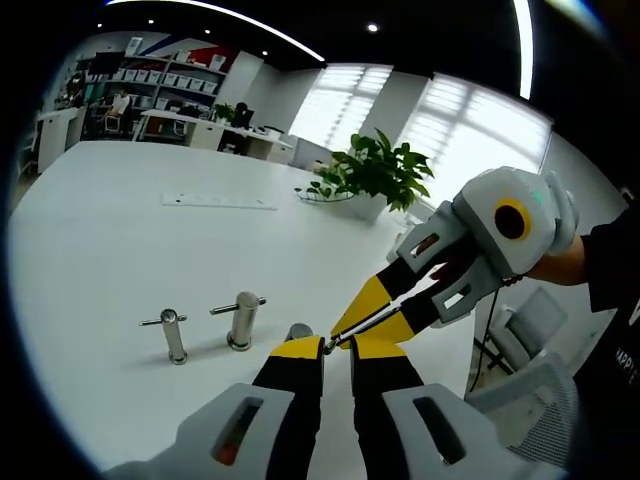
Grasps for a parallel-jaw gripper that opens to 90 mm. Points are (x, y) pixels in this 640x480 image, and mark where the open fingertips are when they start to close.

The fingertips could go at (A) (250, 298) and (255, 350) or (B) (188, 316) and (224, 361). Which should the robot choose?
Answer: A

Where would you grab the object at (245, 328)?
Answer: [[201, 328], [265, 313]]

